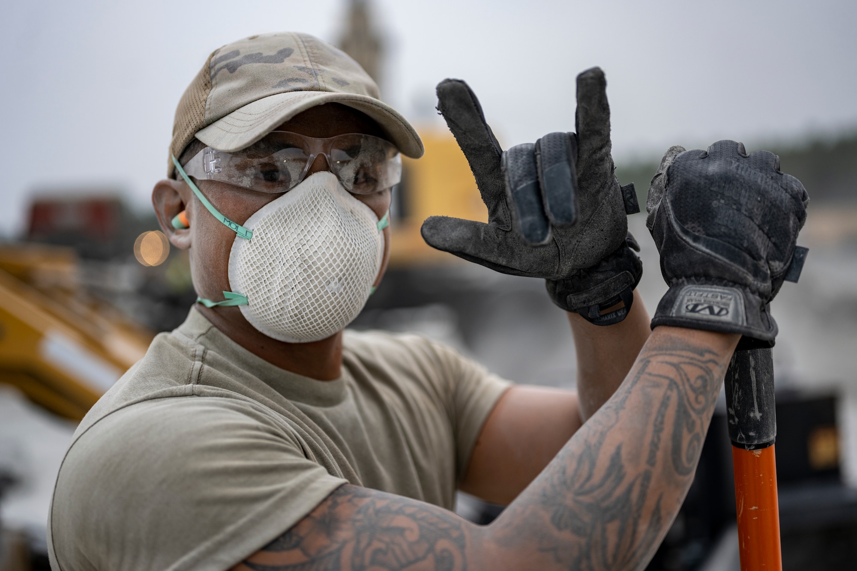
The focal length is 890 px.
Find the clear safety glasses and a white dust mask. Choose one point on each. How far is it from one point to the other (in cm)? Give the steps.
Clear safety glasses: pixel (297, 159), depth: about 72.2 cm
White dust mask: pixel (303, 261), depth: about 70.4 cm
Difference in the image plane: about 8.4 cm
Depth difference = 72.2 - 70.4 = 1.8 cm
Straight-line distance = sqrt(difference in the image plane^2 + depth difference^2) = sqrt(8.4^2 + 1.8^2) = 8.6 cm
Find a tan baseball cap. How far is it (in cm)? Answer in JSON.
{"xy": [277, 94], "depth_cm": 71.0}
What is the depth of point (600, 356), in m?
0.766
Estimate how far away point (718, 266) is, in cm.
60.6
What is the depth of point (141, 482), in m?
0.573
